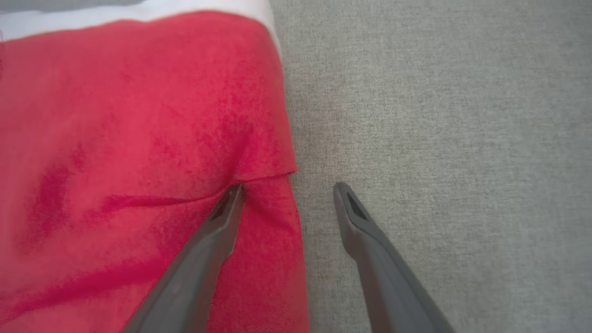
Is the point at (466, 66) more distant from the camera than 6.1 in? No
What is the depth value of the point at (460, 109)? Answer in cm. 11.0 cm
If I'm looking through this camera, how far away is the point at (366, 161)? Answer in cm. 11.0 cm
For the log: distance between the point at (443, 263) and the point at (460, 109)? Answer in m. 0.075 m
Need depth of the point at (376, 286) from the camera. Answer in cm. 6.5 cm
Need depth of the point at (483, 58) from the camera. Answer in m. 0.112 m
